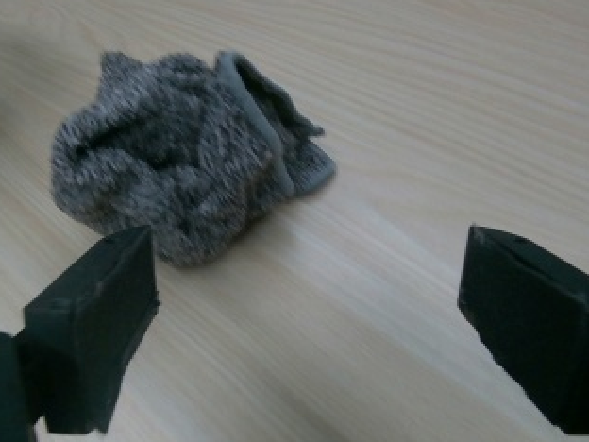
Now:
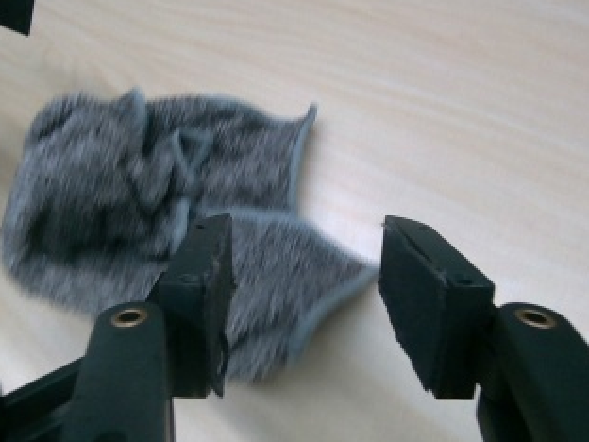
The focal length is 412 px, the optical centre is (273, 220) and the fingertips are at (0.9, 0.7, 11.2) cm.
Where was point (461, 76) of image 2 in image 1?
[455, 33]
